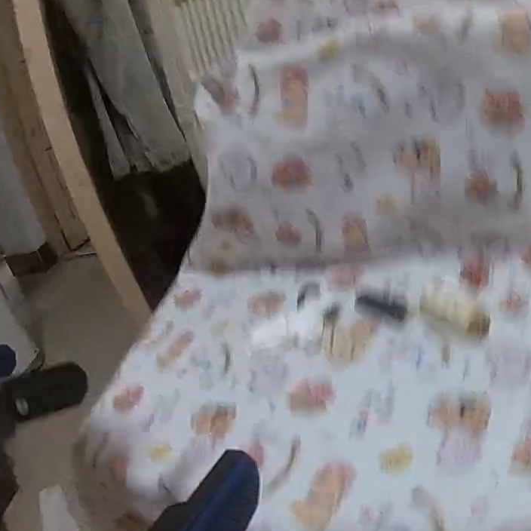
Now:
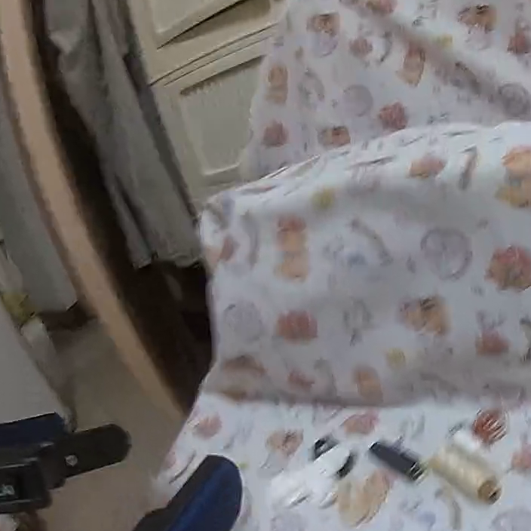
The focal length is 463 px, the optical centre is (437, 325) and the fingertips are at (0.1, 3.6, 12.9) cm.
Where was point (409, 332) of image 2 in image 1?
[401, 176]
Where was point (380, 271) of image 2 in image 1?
[378, 117]
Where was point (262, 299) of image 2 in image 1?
[260, 149]
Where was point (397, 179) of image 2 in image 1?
[401, 31]
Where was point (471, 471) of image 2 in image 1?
[460, 306]
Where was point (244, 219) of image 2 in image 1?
[248, 70]
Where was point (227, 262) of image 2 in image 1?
[228, 115]
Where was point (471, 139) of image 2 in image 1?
[468, 7]
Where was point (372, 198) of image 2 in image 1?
[375, 48]
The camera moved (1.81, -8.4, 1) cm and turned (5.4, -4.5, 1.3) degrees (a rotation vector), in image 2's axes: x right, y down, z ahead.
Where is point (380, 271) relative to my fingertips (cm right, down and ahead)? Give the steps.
Match in image 1: (378, 117)
Lens distortion: too large to triangulate
Depth by eye ≈ 31.1 cm
Right of the camera = (x − centre x) × depth ÷ focal length = (380 − 437) × 31.1 ÷ 463 = -3.8 cm
Down from the camera = (y − centre y) × depth ÷ focal length = (271 − 325) × 31.1 ÷ 463 = -3.6 cm
Offset = (right, down, depth) − fingertips = (-3.8, -3.6, 31.1) − (0.1, 3.6, 12.9) = (-3.9, -7.2, 18.2) cm
Would closing now pinch that exact spot? no
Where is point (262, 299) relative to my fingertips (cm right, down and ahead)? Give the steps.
Match in image 1: (260, 149)
Lens distortion: too large to triangulate
Depth by eye ≈ 33.1 cm
Right of the camera ≈ -13.1 cm
Down from the camera ≈ -2.0 cm
Offset = (right, down, depth) − fingertips = (-13.1, -2.0, 33.1) − (0.1, 3.6, 12.9) = (-13.2, -5.6, 20.2) cm
Would closing now pinch that exact spot? no
